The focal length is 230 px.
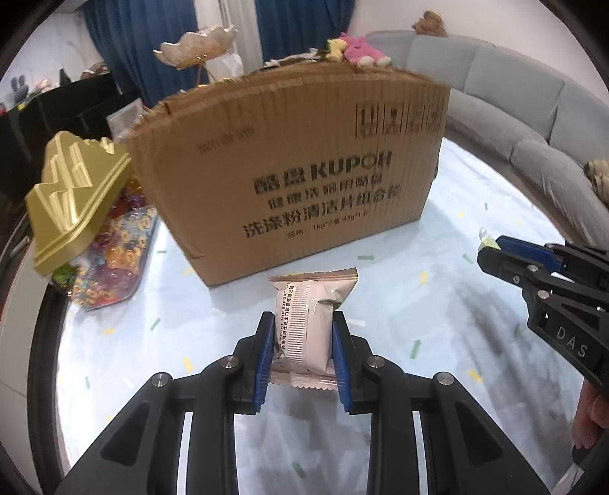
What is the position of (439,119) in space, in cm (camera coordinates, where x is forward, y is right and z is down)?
(13.8, 10.9, -11.0)

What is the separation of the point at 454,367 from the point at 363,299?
9.4cm

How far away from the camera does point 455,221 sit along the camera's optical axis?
0.228m

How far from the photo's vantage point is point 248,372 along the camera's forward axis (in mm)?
74

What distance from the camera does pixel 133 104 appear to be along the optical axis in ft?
1.091

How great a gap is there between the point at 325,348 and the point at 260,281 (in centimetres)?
11.6

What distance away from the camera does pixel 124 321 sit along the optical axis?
186mm

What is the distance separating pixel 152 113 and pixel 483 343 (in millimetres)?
335

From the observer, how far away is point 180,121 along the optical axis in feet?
0.309

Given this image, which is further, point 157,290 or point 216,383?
point 157,290

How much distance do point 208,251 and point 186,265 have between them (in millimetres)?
77

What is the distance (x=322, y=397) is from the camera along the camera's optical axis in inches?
5.43

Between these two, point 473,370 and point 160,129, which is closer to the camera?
point 160,129

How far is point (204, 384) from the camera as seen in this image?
6.3cm

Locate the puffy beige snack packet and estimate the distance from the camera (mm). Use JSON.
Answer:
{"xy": [306, 325], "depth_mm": 101}

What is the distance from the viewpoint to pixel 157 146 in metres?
0.099

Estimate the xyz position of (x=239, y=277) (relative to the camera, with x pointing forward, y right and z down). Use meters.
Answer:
(0.204, -0.056, 0.017)

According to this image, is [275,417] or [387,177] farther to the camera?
[387,177]
